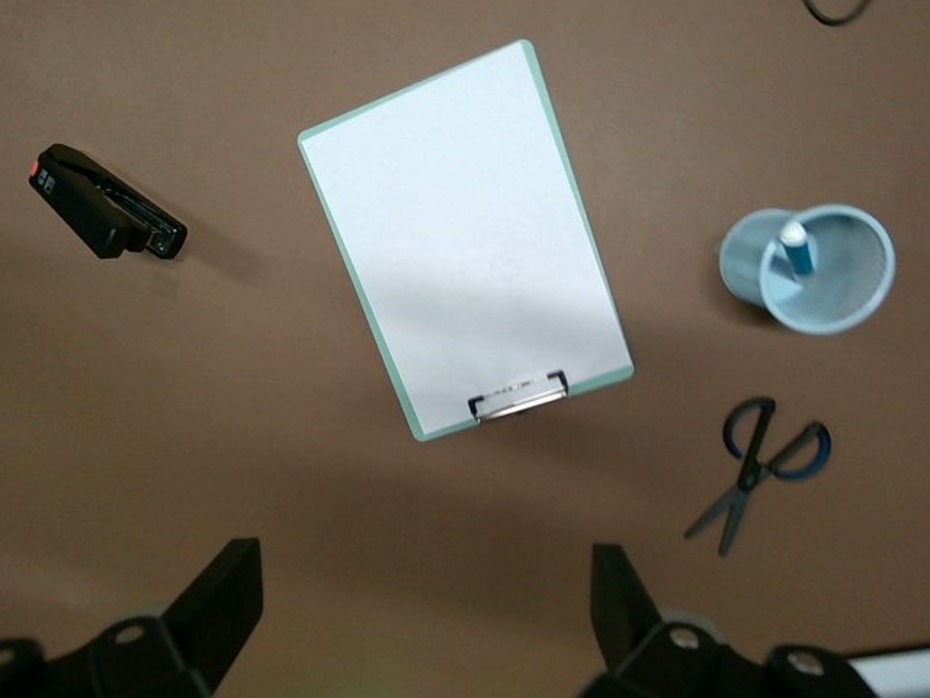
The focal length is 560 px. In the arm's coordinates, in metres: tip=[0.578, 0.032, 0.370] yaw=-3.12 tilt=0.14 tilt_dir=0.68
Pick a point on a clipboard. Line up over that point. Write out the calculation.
Clipboard: pixel (443, 181)
Going straight down, the gripper lands at: (496, 336)
Error right in the picture ≈ -0.046 m
Error up in the picture ≈ 0.141 m
Picture right, in the arm's axes = (cos(yaw), sin(yaw)) = (cos(-3.12), sin(-3.12)) = (-1.000, -0.022)
Picture up, in the arm's axes = (-sin(yaw), cos(yaw)) = (0.022, -1.000)
Move = error right * picture right + error up * picture up = -0.046 * (-1.000, -0.022) + 0.141 * (0.022, -1.000) = (0.049, -0.140) m
New position = tip + move = (0.578, 0.032) + (0.049, -0.140) = (0.627, -0.108) m
Distance to move = sqrt(0.049^2 + (-0.140)^2) = 0.148 m
Lined up before moving (within 0.02 m)? 0.148 >= 0.02, so no
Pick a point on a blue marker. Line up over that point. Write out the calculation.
Blue marker: pixel (792, 236)
Going straight down, the gripper lands at: (496, 336)
Error right in the picture ≈ 0.206 m
Error up in the picture ≈ 0.091 m
Picture right, in the arm's axes = (cos(yaw), sin(yaw)) = (cos(-3.12), sin(-3.12)) = (-1.000, -0.022)
Picture up, in the arm's axes = (-sin(yaw), cos(yaw)) = (0.022, -1.000)
Move = error right * picture right + error up * picture up = 0.206 * (-1.000, -0.022) + 0.091 * (0.022, -1.000) = (-0.204, -0.096) m
New position = tip + move = (0.578, 0.032) + (-0.204, -0.096) = (0.374, -0.064) m
Distance to move = sqrt((-0.204)^2 + (-0.096)^2) = 0.225 m
Lined up before moving (within 0.02 m)? 0.225 >= 0.02, so no
